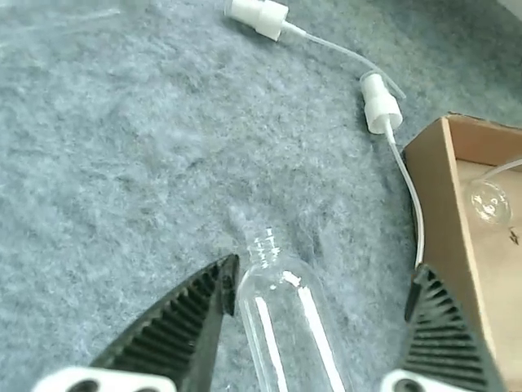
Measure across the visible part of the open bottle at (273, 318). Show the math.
Real span: about 4.7 cm
Opposite edges: (244, 327), (325, 305)
Span in the image = sqrt((325 - 244)^2 + (327 - 305)^2) = 84 px
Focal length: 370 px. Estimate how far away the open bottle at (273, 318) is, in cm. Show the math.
Depth = focal length * real span / span in the image = 370 * 4.7 / 84 = 20.7 cm
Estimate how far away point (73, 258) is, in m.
0.179
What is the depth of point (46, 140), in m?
0.195
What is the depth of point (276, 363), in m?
0.187
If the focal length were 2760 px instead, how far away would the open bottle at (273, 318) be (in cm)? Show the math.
Depth = focal length * real span / span in the image = 2760 * 4.7 / 84 = 154.4 cm
